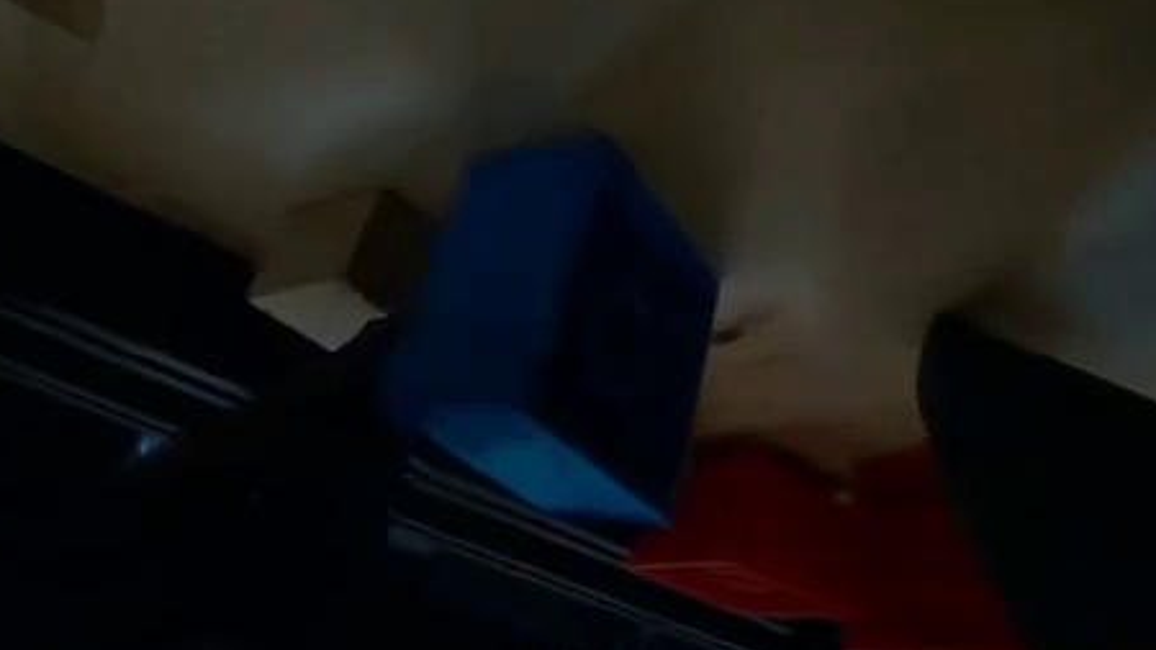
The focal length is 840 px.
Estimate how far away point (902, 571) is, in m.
0.12
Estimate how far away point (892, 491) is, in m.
0.13
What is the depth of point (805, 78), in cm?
7.6
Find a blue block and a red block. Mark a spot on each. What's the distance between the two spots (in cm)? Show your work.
Blue block: pixel (553, 335), depth ≈ 7.8 cm
Red block: pixel (800, 540), depth ≈ 13.5 cm
Difference in the image plane ≈ 5.6 cm
Depth difference = 13.5 - 7.8 = 5.7 cm
Straight-line distance = √(difference in the image plane² + depth difference²) = √(5.6² + 5.7²) = 8.0 cm
